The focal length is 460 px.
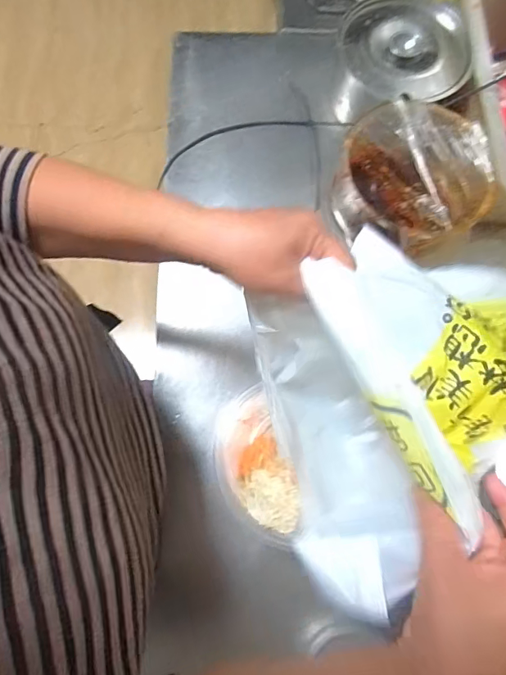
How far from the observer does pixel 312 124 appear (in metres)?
0.65

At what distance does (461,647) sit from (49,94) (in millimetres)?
2170

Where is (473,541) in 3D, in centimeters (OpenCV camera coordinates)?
(12.6, 11.7, 29.5)

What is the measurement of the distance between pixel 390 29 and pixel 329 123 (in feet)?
0.44

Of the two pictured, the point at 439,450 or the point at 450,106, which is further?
the point at 450,106

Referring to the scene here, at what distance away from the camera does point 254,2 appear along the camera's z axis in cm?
175.8

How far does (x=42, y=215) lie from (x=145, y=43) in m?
1.92

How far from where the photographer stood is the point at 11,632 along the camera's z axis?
0.659 feet

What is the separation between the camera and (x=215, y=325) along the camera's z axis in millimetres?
607

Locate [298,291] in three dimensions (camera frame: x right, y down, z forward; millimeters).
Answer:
(28, -33, 306)

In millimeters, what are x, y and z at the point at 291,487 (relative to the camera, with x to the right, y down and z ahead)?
(35, 147, 479)

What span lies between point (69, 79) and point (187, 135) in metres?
1.57

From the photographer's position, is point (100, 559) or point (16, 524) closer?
point (16, 524)

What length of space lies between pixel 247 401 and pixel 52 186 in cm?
29.6

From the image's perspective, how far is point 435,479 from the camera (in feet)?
0.96

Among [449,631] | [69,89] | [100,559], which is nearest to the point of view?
[100,559]

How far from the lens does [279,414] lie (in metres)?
0.38

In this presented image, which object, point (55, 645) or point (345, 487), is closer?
point (55, 645)

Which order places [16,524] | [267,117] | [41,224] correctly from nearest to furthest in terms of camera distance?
[16,524] → [41,224] → [267,117]

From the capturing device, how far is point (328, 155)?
656 millimetres

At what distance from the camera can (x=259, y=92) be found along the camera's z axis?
0.66 metres

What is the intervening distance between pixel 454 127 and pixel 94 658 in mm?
621

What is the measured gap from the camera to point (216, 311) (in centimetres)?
61.5
